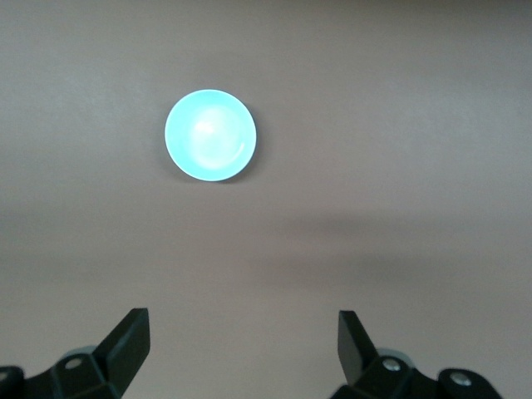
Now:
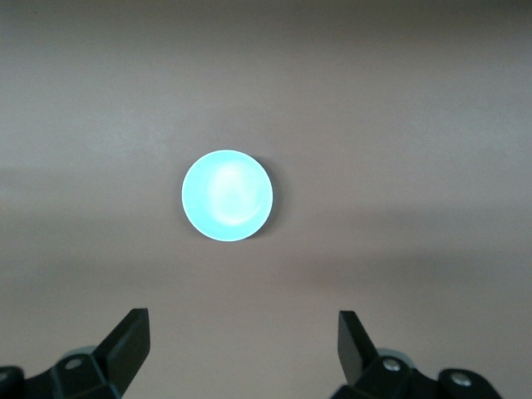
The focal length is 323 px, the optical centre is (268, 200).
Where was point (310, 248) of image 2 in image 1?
[286, 195]
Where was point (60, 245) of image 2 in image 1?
[27, 182]
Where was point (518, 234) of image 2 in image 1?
[468, 191]
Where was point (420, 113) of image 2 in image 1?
[393, 73]
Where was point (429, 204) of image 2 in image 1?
[396, 159]
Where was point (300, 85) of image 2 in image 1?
[286, 36]
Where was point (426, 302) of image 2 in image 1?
[388, 250]
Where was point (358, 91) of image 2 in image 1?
[340, 47]
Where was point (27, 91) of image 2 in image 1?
out of view
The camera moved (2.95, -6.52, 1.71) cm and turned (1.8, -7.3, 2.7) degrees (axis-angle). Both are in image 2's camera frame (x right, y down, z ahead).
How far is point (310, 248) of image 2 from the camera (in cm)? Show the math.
In image 1: (286, 195)
Lens distortion: small
With the camera's turn undone = (286, 195) rotated by (-1.8, 7.3, -2.7) degrees = (328, 203)
Shift in y = 203 - 248 = -45 px
Pixels from centre = 203 - 200 = 3 px
Depth = (focal length * move down - pixels from centre * move ahead) / shift = (323 * (-6.52) - 3 * 1.71) / (-45) = (-2105.96 - 5.13) / (-45) = -2111.09 / (-45) = 46.9 cm
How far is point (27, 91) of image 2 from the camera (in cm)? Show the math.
In image 1: out of view, so can't triangulate
Depth by eye ≈ 46.6 cm
